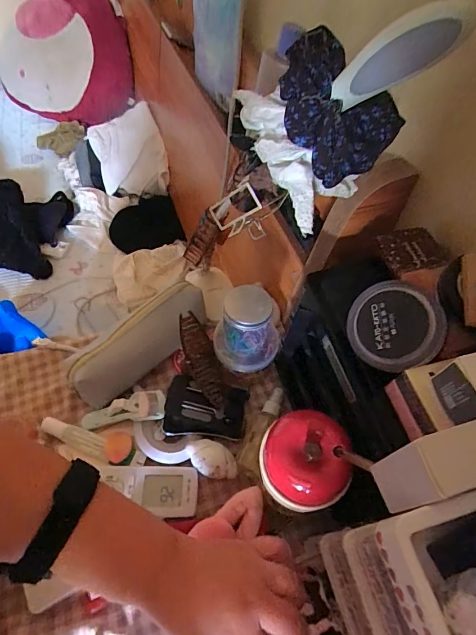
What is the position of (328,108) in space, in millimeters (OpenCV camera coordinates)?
(72, -165, 300)

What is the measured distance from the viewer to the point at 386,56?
0.27 m

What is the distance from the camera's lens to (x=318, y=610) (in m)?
0.33

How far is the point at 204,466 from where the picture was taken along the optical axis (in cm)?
42.9

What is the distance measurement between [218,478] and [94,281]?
0.72 metres

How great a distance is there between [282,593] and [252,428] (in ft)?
0.63

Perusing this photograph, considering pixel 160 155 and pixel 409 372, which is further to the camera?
pixel 160 155

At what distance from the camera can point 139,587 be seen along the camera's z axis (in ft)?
0.92

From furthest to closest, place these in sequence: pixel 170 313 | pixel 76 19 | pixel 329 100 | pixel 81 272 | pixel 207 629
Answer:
pixel 76 19 > pixel 81 272 > pixel 170 313 > pixel 329 100 > pixel 207 629

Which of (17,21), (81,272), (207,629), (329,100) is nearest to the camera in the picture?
(207,629)

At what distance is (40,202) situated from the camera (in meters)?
1.19

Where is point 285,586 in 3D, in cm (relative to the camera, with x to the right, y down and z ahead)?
(3.7, 21.1, 29.8)

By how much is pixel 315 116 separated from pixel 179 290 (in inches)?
11.05

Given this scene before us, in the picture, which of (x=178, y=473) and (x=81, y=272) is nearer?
(x=178, y=473)

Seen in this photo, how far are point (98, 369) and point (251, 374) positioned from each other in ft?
0.63

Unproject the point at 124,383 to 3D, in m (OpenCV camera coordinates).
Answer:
(-0.147, 0.085, 0.488)

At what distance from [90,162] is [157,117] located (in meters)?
0.27

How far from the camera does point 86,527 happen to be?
0.29m

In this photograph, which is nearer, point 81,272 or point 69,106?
point 81,272

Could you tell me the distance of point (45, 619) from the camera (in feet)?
1.19

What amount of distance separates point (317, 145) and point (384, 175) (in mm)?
114

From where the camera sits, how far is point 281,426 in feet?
1.09

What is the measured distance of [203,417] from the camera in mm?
456
